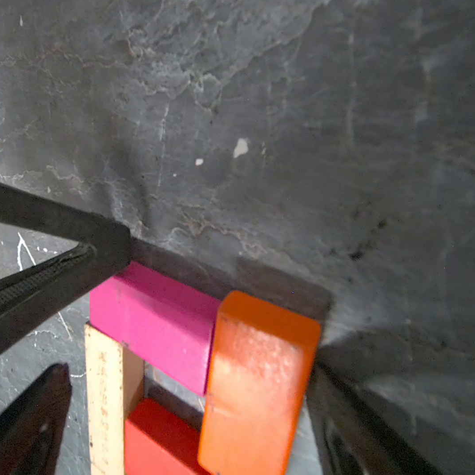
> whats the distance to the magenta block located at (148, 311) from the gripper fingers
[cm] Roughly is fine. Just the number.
3
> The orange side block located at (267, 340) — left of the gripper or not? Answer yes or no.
no
